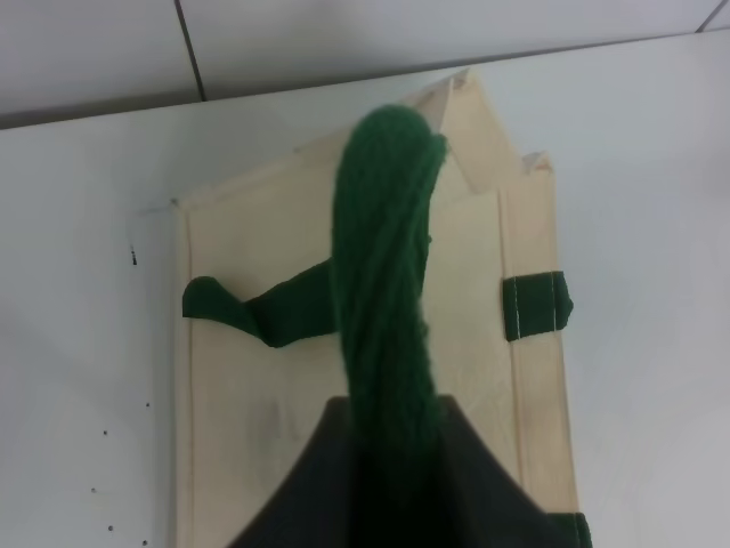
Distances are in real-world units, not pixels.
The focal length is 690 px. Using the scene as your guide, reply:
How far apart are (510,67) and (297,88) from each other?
16.4 centimetres

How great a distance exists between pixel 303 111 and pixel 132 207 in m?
0.139

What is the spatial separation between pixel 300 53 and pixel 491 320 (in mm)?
235

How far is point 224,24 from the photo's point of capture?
46.3 centimetres

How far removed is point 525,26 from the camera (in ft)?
1.697

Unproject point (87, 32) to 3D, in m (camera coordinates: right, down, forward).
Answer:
(-0.182, -0.158, 0.448)

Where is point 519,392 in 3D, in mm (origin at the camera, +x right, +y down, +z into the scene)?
(96, 74, 451)

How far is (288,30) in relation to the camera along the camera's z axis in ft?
1.569

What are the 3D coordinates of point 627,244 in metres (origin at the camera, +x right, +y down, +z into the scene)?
(0.185, -0.025, 0.503)

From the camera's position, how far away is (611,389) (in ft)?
1.563

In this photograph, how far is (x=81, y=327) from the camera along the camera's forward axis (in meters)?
0.458

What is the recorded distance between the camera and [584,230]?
502 millimetres

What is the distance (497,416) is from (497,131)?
20.1 centimetres

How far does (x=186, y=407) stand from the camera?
1.462ft

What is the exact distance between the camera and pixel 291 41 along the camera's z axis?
49.0 cm

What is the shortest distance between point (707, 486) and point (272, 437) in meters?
0.294

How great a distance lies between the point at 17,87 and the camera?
482mm

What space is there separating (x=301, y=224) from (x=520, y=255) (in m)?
0.151
